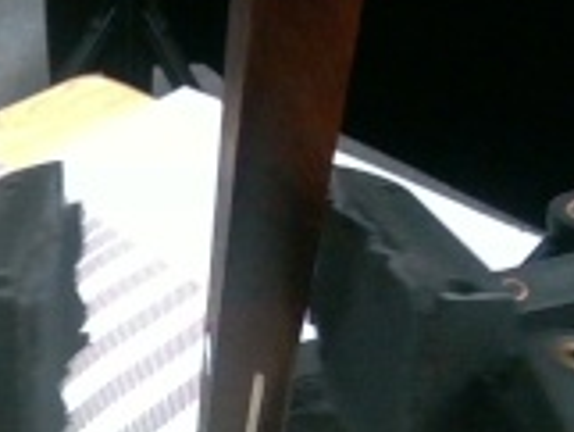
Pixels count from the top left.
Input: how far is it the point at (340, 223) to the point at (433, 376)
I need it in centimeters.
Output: Around 2.2 centimeters.
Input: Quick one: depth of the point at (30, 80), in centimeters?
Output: It's about 182.1 centimeters away.
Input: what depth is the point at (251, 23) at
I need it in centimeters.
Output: Around 7.6 centimeters.
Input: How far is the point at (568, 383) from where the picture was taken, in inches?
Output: Somewhere near 2.9 inches.
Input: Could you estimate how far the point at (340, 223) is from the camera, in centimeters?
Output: The depth is 9.6 centimeters.
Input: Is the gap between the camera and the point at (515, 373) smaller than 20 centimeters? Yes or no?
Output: Yes.
